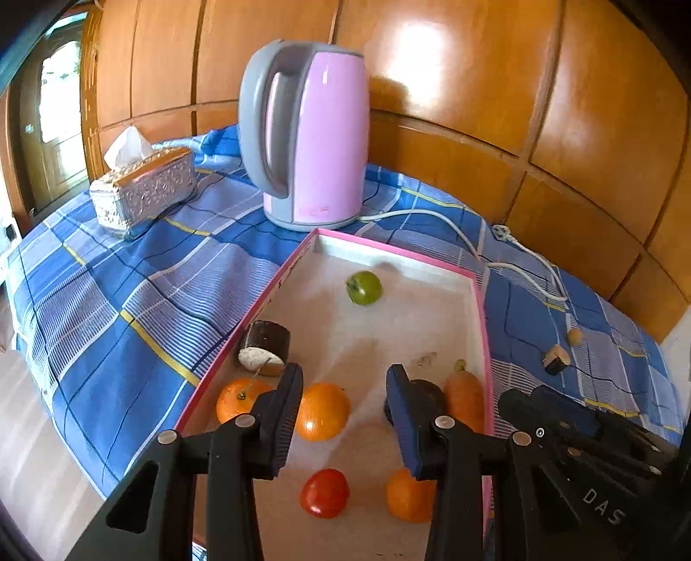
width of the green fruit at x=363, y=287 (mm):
31
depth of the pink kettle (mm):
224
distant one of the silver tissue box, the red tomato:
silver tissue box
